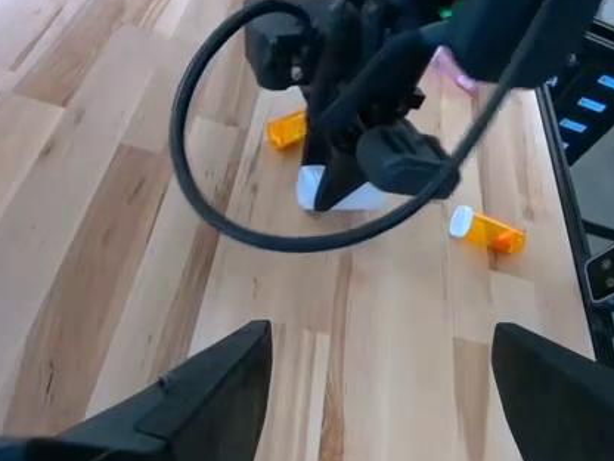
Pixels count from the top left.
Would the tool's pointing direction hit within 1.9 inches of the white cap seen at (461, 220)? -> No.
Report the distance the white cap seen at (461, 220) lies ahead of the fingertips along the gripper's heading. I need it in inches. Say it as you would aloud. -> Twelve inches.
